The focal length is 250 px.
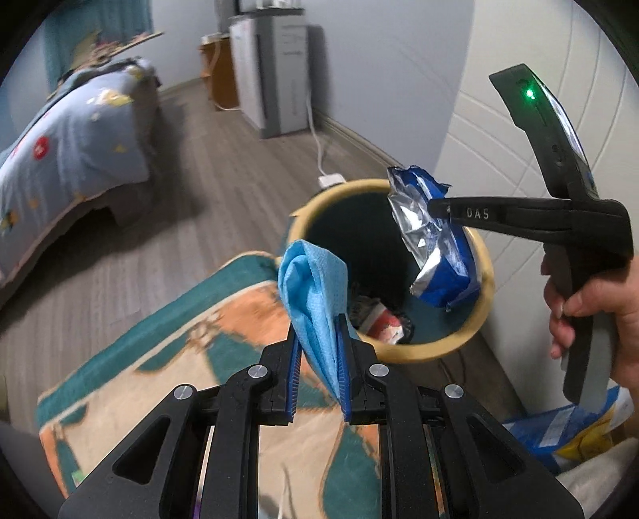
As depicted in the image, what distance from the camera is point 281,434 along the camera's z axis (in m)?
0.183

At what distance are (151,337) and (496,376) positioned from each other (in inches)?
25.39

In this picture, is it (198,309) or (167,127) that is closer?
(198,309)

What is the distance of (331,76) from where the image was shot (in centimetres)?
78.2

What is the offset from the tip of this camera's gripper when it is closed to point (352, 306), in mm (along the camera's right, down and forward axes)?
(65, 50, 349)

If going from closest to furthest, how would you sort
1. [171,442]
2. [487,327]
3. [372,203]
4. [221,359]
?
[171,442]
[221,359]
[372,203]
[487,327]

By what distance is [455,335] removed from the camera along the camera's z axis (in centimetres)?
21.4

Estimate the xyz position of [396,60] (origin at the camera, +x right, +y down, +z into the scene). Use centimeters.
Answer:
(21.7, -57.8, 49.4)

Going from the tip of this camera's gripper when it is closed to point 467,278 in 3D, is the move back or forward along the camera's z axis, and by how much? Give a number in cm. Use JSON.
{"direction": "forward", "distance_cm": 4.2}

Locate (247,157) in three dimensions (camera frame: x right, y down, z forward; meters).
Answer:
(-0.288, -0.422, 0.884)

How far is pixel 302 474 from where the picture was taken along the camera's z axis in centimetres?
16.1

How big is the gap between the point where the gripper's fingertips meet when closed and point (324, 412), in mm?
119

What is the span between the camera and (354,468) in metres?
0.161

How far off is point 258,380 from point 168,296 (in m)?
0.586

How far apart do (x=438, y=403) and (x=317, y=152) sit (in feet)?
3.161

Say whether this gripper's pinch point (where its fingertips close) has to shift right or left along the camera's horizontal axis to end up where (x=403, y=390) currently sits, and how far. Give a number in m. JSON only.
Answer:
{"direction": "right", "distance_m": 0.024}

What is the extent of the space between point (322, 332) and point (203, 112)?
1.790 metres

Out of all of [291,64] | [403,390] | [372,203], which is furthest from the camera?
[291,64]

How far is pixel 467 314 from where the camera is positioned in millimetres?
245

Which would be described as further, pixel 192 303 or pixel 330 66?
pixel 330 66

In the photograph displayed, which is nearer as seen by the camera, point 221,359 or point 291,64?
point 221,359

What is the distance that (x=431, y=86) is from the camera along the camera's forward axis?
1.517 ft

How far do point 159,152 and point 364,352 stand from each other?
1377mm

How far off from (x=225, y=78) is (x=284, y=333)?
1579mm

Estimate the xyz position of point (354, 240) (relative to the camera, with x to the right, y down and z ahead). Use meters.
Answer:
(0.058, -0.039, 0.412)

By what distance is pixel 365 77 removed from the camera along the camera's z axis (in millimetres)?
640

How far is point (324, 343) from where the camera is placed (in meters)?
0.095
